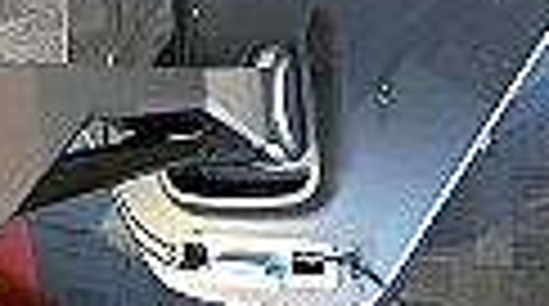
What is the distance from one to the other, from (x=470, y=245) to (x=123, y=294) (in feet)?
2.557

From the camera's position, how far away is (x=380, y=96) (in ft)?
1.410

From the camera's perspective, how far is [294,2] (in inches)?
19.23

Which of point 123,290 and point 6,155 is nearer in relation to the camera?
point 6,155

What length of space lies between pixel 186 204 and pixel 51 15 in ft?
2.550

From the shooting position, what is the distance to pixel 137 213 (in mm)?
569

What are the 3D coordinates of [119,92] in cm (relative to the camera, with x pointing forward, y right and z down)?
(22.5, -9.3, -3.6)

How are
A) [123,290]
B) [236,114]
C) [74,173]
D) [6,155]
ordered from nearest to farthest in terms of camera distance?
[6,155]
[74,173]
[236,114]
[123,290]

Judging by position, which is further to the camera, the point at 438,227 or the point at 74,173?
the point at 438,227

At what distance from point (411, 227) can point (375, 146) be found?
90 mm

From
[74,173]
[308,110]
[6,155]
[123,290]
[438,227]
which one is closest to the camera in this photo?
[6,155]

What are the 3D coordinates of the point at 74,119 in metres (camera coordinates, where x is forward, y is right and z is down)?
(0.195, -0.105, -0.018)

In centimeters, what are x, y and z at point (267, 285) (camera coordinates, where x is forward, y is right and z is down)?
(45.3, -0.9, 15.2)

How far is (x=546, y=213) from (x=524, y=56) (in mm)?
372

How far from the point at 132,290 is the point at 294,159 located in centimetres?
72.3

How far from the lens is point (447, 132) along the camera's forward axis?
1.335 ft

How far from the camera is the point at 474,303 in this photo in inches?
27.81

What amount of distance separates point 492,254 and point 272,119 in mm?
507

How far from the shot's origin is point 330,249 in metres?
0.457

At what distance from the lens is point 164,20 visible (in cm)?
53.6

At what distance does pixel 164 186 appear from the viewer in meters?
0.533

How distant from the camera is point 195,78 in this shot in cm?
29.7

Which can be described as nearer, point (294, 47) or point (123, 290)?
point (294, 47)
